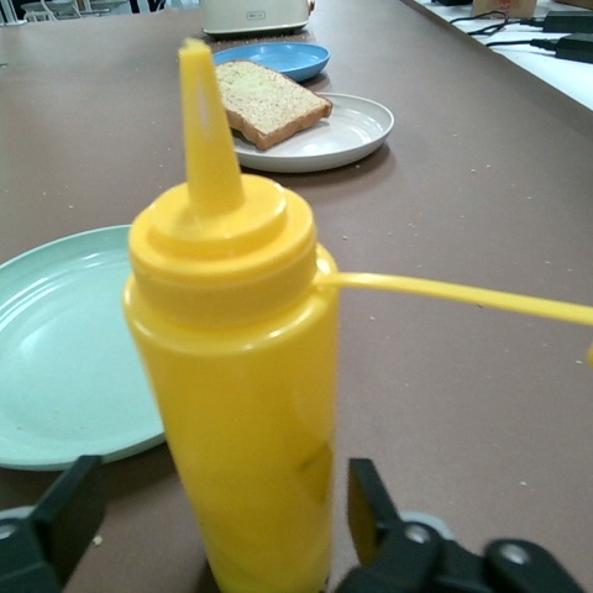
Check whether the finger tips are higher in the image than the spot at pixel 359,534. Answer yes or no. Yes.
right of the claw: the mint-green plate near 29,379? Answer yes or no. no
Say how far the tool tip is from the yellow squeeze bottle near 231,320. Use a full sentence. The gap between the jaw tips and the yellow squeeze bottle near 231,320 is about 3.7 in.
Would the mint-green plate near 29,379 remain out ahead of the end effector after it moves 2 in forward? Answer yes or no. yes
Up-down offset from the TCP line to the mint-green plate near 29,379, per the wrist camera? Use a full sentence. The tool-frame vertical offset from the gripper line to the mint-green plate near 29,379 comes out to 0.2 in up.
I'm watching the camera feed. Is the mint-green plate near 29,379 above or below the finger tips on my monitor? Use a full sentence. In the photo, the mint-green plate near 29,379 is above the finger tips.
